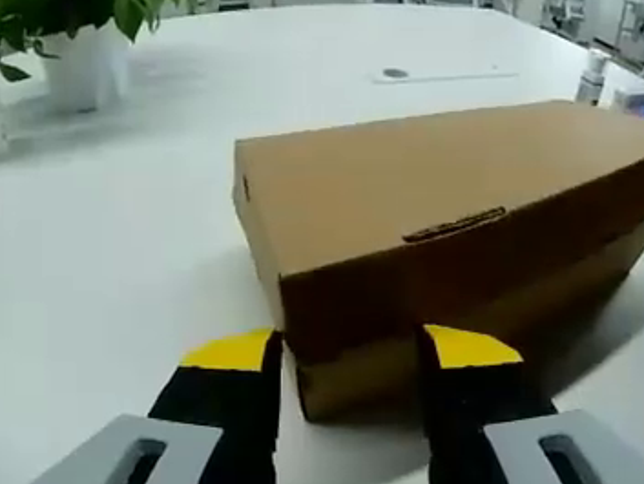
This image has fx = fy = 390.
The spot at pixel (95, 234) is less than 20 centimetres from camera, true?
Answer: No
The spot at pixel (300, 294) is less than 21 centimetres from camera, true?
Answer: Yes
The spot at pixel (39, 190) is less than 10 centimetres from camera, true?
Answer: No
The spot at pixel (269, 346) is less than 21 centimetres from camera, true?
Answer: Yes
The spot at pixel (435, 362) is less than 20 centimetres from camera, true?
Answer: Yes
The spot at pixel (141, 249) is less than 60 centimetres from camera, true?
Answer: Yes
